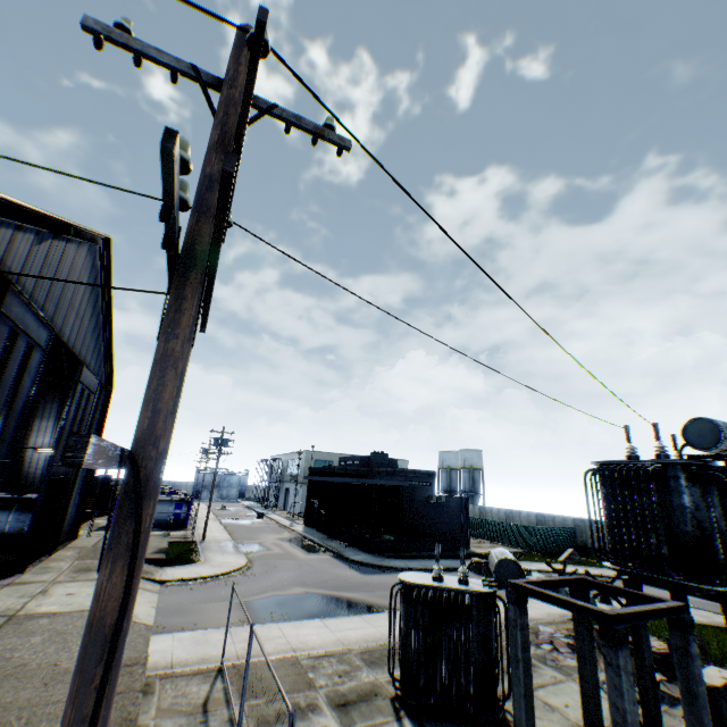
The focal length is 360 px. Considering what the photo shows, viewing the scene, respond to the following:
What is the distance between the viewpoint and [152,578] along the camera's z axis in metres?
19.4

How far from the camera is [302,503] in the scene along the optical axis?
2224 inches

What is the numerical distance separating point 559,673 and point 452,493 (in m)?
59.8

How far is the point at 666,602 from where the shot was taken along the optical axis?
7.39 meters

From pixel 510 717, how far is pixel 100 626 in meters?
12.2

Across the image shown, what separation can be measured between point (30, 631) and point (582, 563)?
37.6 m

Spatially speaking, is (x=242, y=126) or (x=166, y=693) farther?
(x=166, y=693)

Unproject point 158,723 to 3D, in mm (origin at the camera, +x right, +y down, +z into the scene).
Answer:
(-4786, 8392, 8484)

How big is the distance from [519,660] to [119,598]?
9.10 m

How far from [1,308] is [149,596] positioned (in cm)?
1398

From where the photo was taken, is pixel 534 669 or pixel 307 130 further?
pixel 534 669

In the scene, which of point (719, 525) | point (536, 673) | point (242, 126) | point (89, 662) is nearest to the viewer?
point (89, 662)

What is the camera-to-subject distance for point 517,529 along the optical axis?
39.0 metres

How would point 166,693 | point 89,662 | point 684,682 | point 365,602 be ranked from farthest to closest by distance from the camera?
1. point 365,602
2. point 166,693
3. point 684,682
4. point 89,662

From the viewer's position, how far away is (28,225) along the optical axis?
12.0m

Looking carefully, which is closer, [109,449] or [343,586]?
[109,449]

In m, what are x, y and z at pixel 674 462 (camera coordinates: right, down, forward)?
(7.79, 2.49, 9.11)

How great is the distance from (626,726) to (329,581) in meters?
18.8

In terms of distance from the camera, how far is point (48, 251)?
13.9 meters

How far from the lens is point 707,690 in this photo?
10172 mm

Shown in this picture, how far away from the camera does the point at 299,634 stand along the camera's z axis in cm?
1378

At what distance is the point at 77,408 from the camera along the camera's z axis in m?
21.3

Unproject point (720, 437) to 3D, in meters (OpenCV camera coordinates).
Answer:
(8.05, 1.68, 8.19)
